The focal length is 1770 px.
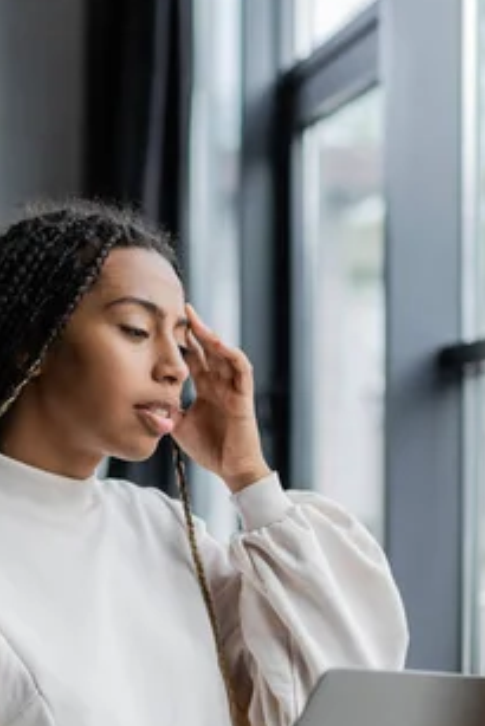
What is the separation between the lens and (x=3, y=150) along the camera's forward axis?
183 inches

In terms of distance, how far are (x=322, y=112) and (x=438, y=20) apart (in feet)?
2.56

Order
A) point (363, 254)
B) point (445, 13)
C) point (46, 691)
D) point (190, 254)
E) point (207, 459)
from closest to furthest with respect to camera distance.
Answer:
point (46, 691) < point (207, 459) < point (445, 13) < point (363, 254) < point (190, 254)

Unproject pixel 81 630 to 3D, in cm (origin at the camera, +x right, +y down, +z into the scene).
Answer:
(-12, 20, 130)

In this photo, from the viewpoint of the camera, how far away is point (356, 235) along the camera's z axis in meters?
3.37

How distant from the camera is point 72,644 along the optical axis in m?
1.29

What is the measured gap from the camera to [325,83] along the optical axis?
348 centimetres

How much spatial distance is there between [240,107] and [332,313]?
530 millimetres

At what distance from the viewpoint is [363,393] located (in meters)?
3.27

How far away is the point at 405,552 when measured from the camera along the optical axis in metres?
2.78

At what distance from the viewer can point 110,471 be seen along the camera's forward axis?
3.84 m

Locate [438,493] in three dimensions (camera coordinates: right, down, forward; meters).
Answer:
(0.31, 0.21, 2.81)

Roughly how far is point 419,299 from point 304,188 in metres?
0.95

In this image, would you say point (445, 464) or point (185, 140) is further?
point (185, 140)

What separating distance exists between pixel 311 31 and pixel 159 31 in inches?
13.7

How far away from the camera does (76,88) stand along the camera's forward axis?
187 inches

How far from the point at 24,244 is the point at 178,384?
166 mm

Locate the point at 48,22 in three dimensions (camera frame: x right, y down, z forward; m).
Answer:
(-0.51, -0.90, 4.72)

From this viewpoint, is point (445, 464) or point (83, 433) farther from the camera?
point (445, 464)

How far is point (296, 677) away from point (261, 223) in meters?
2.42

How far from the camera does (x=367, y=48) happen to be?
3192mm

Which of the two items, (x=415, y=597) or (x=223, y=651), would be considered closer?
(x=223, y=651)

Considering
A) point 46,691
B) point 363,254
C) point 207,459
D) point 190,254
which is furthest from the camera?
point 190,254
